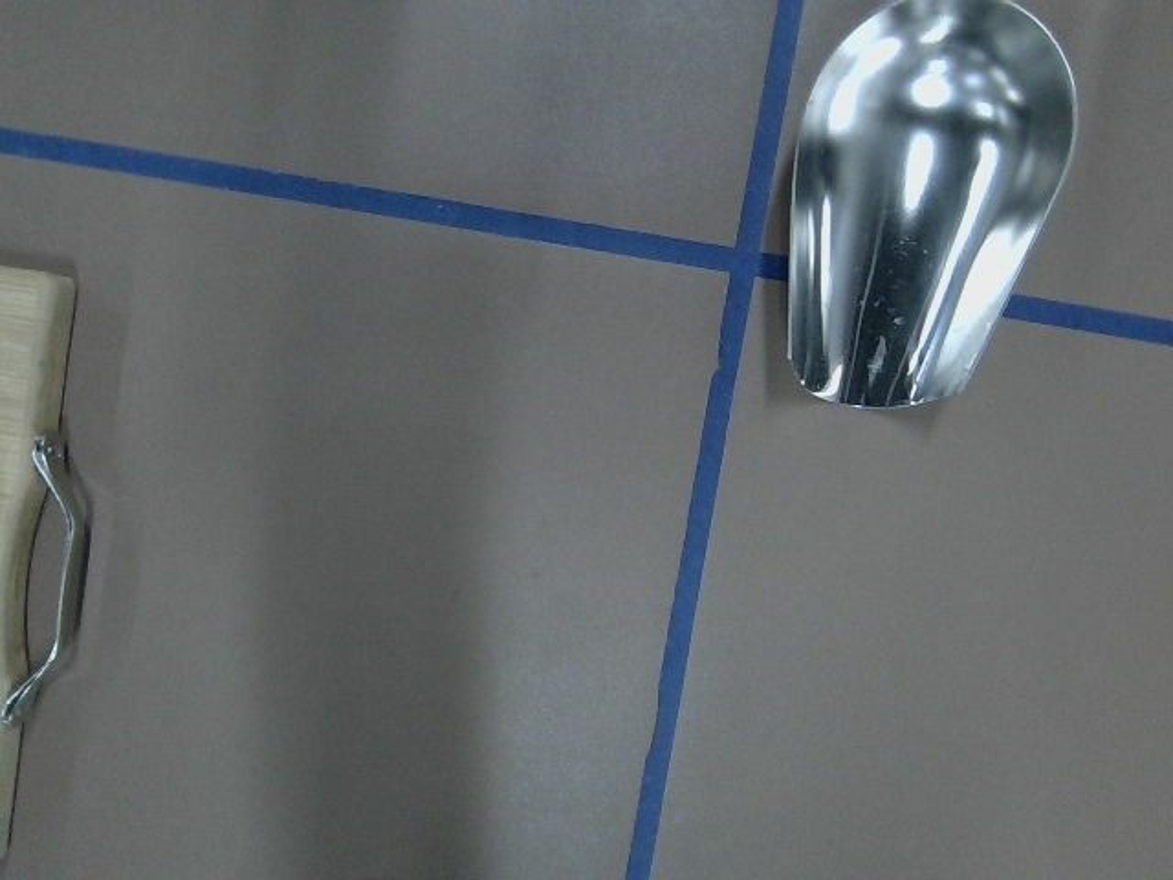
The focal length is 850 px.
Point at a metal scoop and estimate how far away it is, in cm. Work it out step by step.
Pixel: (939, 123)
Endpoints: (794, 195), (1047, 210)
Span in pixels = sqrt((1047 - 794)**2 + (210 - 195)**2) = 253 px
Real span ~ 9.0 cm
Distance = focal length * real span / span in pixels = 850 * 9.0 / 253 = 30.2 cm
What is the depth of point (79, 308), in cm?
33.6
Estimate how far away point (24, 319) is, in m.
0.320
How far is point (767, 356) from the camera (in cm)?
34.0
